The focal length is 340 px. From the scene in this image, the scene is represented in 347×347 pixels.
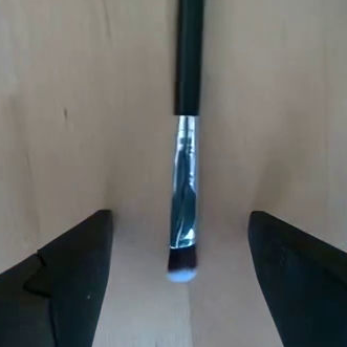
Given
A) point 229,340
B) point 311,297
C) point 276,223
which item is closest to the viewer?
point 311,297

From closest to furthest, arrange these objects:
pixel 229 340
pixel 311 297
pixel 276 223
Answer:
pixel 311 297
pixel 276 223
pixel 229 340

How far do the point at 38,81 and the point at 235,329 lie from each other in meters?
0.104

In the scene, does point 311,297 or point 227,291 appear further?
point 227,291

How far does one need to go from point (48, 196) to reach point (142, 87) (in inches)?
1.79

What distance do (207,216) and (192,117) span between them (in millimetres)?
32

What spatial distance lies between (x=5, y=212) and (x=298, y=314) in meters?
0.090

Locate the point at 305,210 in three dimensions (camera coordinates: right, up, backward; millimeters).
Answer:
(42, -12, -112)

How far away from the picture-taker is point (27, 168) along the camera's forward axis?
0.105 m

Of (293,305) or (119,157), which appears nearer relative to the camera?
(293,305)

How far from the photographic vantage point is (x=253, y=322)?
0.118 meters

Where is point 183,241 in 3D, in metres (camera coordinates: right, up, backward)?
(0.003, -0.022, -0.109)

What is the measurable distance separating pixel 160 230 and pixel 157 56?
0.054 m

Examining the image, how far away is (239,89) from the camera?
0.104 meters

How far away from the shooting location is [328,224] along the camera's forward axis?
0.372 feet

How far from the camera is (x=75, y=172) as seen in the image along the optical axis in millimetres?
106

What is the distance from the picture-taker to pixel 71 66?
0.101 m

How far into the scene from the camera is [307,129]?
0.353 feet

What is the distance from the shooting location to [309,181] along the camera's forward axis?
0.363 feet

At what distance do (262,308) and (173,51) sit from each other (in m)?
0.089

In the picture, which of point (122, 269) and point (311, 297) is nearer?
point (311, 297)

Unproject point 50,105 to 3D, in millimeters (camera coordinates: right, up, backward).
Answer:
(-38, 21, -102)

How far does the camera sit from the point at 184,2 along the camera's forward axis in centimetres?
9.7
